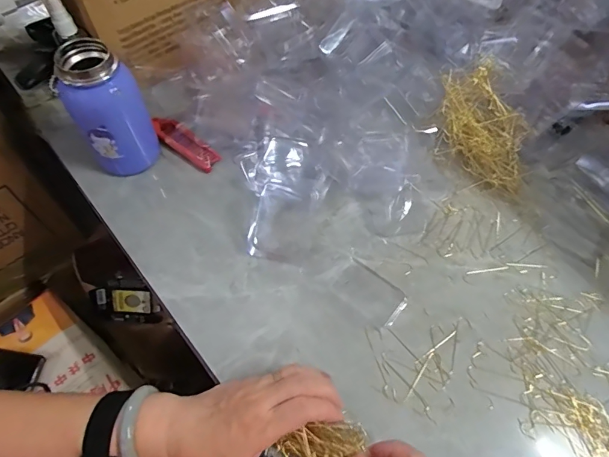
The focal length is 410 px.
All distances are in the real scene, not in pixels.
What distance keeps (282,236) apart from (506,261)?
0.250m

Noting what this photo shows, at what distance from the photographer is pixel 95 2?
18.83 inches

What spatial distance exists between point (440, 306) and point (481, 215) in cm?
13.4

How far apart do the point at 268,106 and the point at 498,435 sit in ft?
1.331

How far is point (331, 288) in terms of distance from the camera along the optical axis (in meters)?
0.432

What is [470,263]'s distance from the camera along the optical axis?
0.453 metres

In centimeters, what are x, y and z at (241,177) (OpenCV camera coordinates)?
(-7.7, -6.2, 50.2)

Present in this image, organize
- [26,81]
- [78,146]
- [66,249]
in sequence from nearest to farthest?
[78,146] < [26,81] < [66,249]

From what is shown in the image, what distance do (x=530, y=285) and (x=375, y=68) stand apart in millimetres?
316

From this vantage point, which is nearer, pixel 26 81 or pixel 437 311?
pixel 437 311

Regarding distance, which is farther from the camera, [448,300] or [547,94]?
[547,94]

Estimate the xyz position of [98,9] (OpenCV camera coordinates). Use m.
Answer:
(-0.242, -0.257, 0.485)

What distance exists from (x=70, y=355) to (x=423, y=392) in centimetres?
55.4

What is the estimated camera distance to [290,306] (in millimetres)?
422

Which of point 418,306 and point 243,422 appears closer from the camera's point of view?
point 243,422

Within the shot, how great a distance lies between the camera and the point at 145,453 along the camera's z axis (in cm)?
32.2

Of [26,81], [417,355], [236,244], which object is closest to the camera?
[417,355]

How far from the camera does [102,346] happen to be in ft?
2.237

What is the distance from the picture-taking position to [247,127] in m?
0.495

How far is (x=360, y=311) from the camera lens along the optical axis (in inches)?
16.42

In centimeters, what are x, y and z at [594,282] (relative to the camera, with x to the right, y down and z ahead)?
(31.4, 5.9, 44.6)

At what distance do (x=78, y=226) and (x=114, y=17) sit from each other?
400 millimetres

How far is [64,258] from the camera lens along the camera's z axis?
0.791 metres
